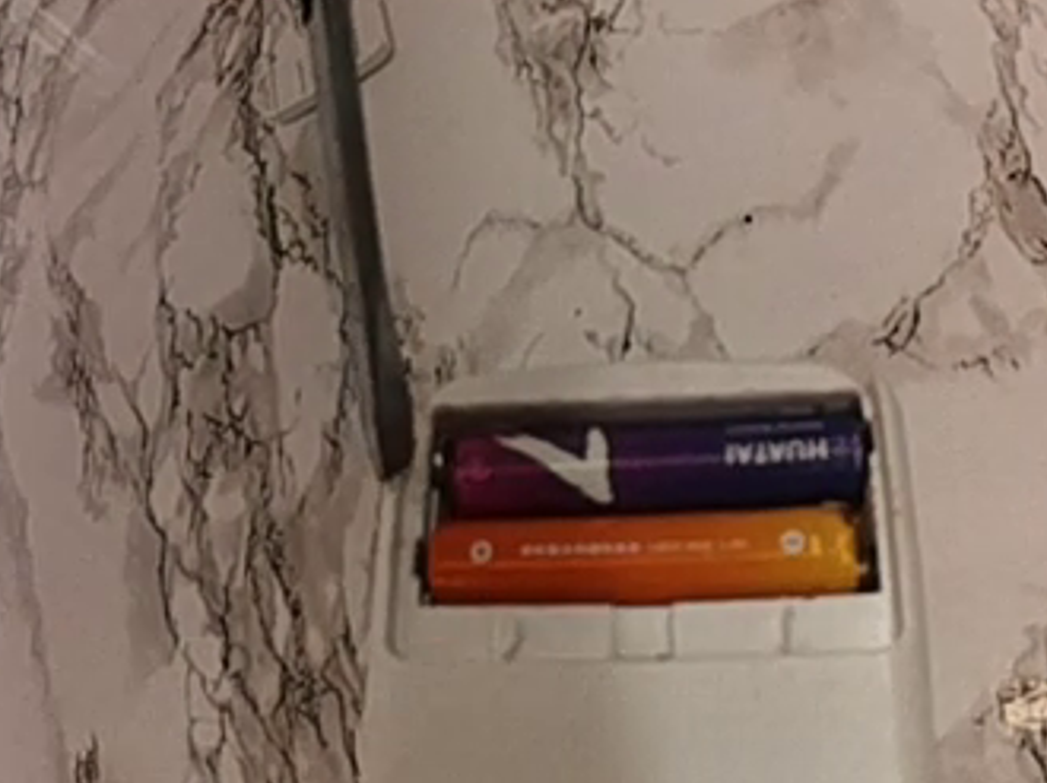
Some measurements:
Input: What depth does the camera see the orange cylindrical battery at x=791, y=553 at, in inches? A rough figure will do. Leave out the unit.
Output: 4
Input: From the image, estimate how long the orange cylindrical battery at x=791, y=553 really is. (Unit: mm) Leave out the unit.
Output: 42
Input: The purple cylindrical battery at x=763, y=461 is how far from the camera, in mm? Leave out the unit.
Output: 106
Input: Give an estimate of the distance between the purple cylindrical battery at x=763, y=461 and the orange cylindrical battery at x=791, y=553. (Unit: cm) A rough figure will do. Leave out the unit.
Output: 1
